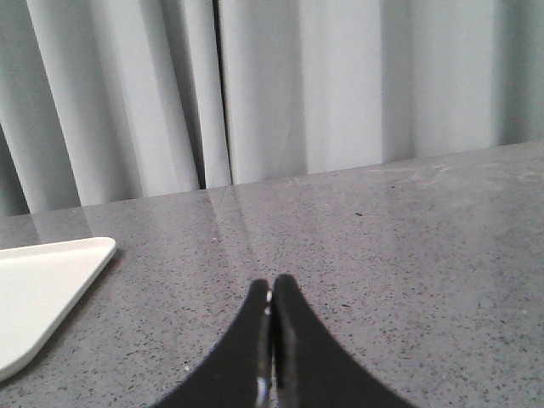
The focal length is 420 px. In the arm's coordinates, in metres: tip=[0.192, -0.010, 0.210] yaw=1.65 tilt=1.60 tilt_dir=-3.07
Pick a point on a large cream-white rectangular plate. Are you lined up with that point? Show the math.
Large cream-white rectangular plate: pixel (44, 278)
Going straight down, the gripper lands: below the image
Error right in the image: about -0.255 m
Error up in the image: about 0.271 m
Image right, in the arm's axes = (cos(yaw), sin(yaw)) = (cos(1.65), sin(1.65)) = (-0.079, 0.997)
Image up, in the arm's axes = (-sin(yaw), cos(yaw)) = (-0.997, -0.079)
Move = error right * image right + error up * image up = -0.255 * (-0.079, 0.997) + 0.271 * (-0.997, -0.079) = (-0.250, -0.276) m
Target = tip + move = (0.192, -0.010) + (-0.250, -0.276) = (-0.058, -0.286) m
Distance to move = sqrt((-0.250)^2 + (-0.276)^2) = 0.372 m
Lined up (within 0.02 m)? 0.372 >= 0.02, so no
